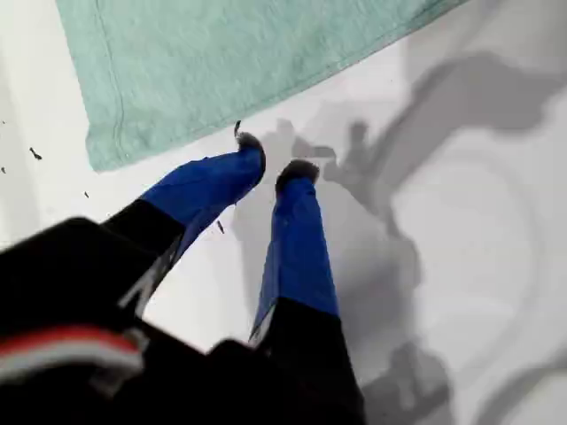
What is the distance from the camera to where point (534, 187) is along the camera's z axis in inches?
5.85

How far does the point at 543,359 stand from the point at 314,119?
0.407ft

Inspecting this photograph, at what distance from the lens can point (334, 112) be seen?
0.175 metres

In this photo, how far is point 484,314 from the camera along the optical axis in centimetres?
16.6

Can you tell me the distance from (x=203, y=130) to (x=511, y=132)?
13.0 centimetres

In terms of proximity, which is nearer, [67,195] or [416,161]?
[416,161]

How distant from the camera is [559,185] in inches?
5.71

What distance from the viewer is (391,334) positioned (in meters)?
0.186

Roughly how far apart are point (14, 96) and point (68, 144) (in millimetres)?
52

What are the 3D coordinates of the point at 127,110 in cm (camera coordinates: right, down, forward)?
(-8.0, -5.3, 22.6)

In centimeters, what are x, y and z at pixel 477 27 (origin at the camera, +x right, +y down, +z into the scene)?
(6.5, -6.2, 14.6)

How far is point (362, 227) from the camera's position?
18.1 cm

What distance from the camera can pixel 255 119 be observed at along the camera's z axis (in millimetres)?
193

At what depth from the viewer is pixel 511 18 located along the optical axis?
0.141m

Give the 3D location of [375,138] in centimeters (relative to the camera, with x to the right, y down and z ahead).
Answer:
(3.7, -2.9, 17.0)

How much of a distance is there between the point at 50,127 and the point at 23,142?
0.032 metres

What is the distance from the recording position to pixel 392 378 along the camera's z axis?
0.191 m

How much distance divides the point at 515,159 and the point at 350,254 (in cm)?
7.2

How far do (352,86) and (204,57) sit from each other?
7.1 centimetres

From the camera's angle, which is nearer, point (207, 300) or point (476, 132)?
point (476, 132)

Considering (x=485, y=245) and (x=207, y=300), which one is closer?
(x=485, y=245)
